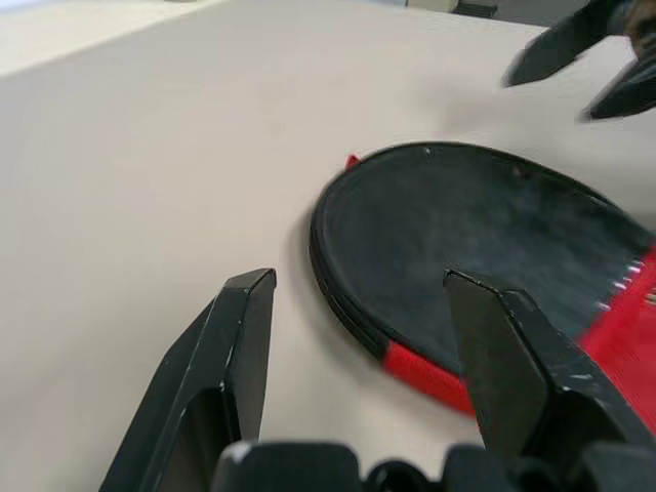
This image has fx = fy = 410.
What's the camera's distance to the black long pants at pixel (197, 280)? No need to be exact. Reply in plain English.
I don't see the black long pants anywhere in the frame.
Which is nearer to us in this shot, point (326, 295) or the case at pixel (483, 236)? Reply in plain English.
Looks like point (326, 295).
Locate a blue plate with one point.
I can't tell, because I don't see any blue plate.
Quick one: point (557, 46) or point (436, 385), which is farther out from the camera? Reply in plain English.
Point (557, 46) is the more distant one.
